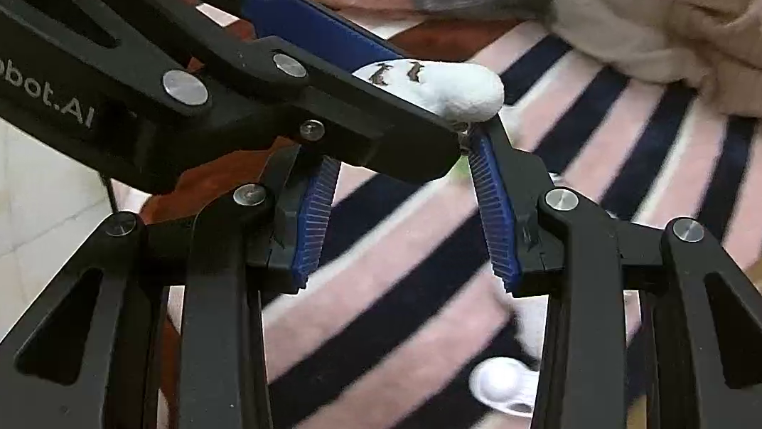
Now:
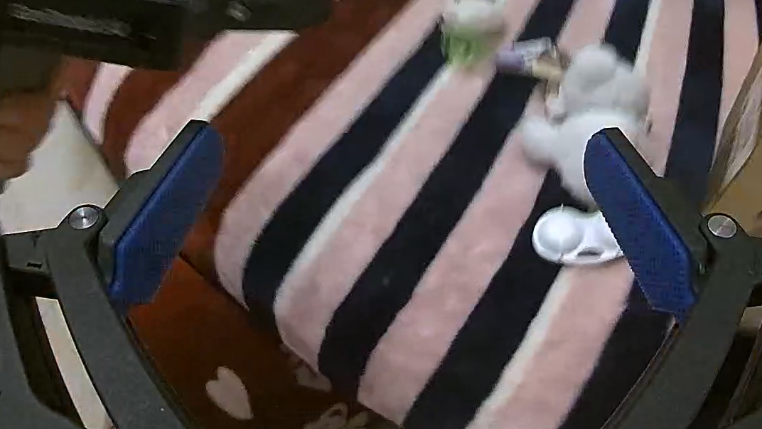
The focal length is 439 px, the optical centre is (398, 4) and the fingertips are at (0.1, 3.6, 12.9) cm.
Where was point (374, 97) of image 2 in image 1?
[366, 183]
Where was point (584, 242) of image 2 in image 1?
[518, 396]
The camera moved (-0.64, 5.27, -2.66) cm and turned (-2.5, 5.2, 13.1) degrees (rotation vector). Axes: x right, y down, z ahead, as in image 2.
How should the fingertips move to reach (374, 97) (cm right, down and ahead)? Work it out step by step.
Same point in image 1: (366, 183)
Lens distortion: too large to triangulate
Estimated depth ≈ 31.8 cm
Right of the camera ≈ -1.8 cm
Down from the camera ≈ 6.9 cm
From the fingertips = (right, down, depth) − fingertips = (-1.8, 6.9, 31.8) − (0.1, 3.6, 12.9) = (-1.9, 3.3, 18.9) cm
Is that point where the fingertips would close? no
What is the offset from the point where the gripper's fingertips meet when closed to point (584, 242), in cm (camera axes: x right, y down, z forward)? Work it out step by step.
Same point in image 1: (518, 396)
Lens distortion: too large to triangulate
Estimated depth ≈ 19.5 cm
Right of the camera ≈ 9.9 cm
Down from the camera ≈ 12.8 cm
From the fingertips = (right, down, depth) − fingertips = (9.9, 12.8, 19.5) − (0.1, 3.6, 12.9) = (9.8, 9.2, 6.6) cm
Is that point where the fingertips would close? no
